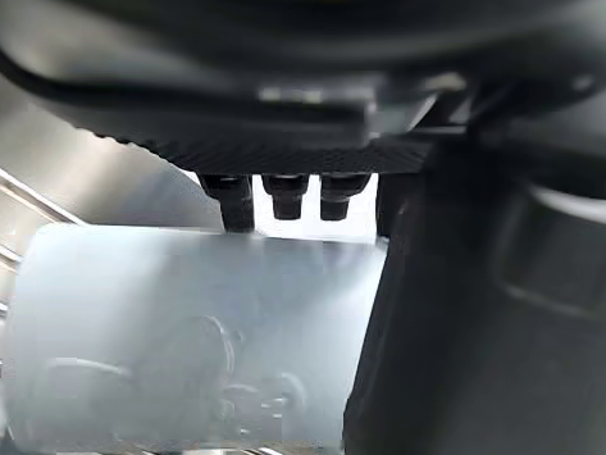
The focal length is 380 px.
Input: Along the viewing direction, how far away is the cup at <168, 345>? Tell me briefly.
Output: Looks like 11.3 cm.
Input: Measure the spot at <386, 421> to the cup at <168, 345>, straight line. Tell me briefly.
Output: Best guess: 7.5 cm.
Input: Any idea how far the spot at <86, 432> is from the spot at <295, 337>? Tell me briefly.
Output: roughly 7.2 cm
Input: How far off is the spot at <295, 337> from whoever took this picture? Answer in a sentence.
Output: I'd estimate 10.6 cm.
Input: How far away does the spot at <386, 421> sit from the point where this was shot? Answer in a sentence.
Output: I'd say 6.2 cm.
Input: Range to the spot at <51, 435>? Tell me briefly.
Output: About 10.4 cm from the camera.
